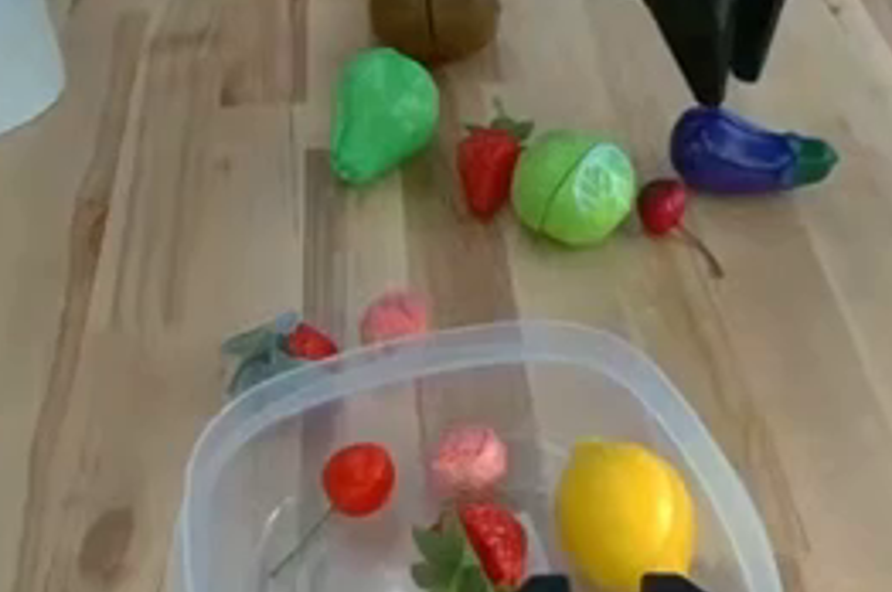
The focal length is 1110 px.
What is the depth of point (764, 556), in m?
0.383
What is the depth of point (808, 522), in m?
0.402
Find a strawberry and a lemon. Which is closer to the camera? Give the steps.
Strawberry: pixel (488, 168), depth: about 49.0 cm
Lemon: pixel (628, 508), depth: about 35.0 cm
Depths: 35.0 < 49.0
Closer: lemon
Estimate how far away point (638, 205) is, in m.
0.507
